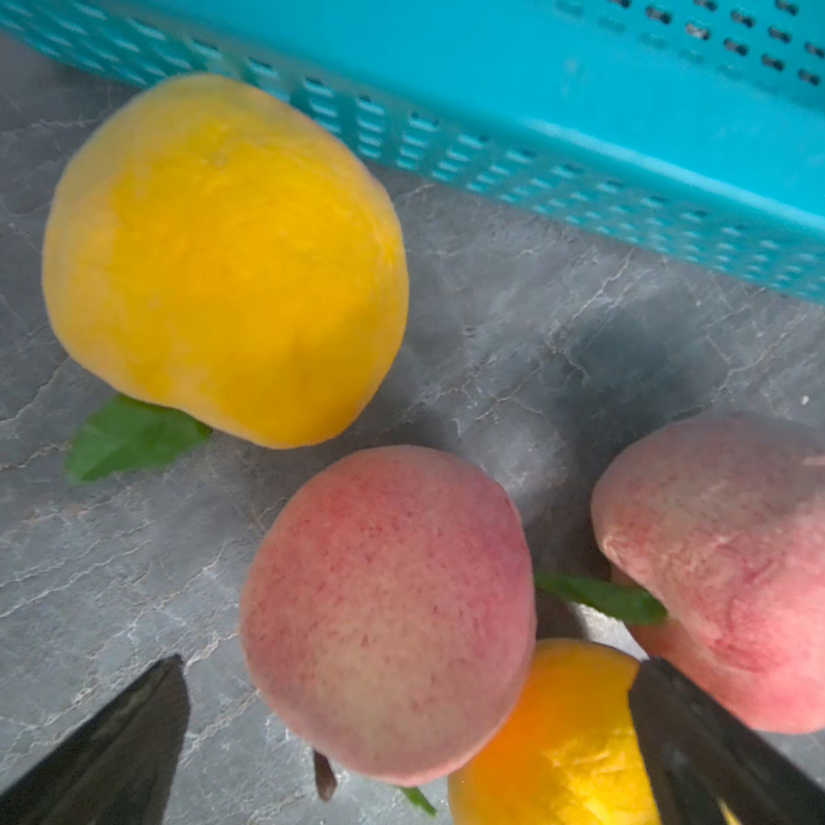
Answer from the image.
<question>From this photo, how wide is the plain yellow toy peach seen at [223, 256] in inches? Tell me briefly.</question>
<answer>That'd be about 2.8 inches.</answer>
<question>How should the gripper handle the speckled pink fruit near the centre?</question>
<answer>It should close gently around the sides of the fruit to avoid denting its surface.</answer>
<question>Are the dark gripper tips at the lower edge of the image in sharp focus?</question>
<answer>No, the dark gripper tips appear blurred.</answer>
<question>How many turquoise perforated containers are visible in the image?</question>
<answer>There is one turquoise perforated container visible.</answer>
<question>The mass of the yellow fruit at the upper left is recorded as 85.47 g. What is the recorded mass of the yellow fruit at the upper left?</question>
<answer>85.47 g</answer>
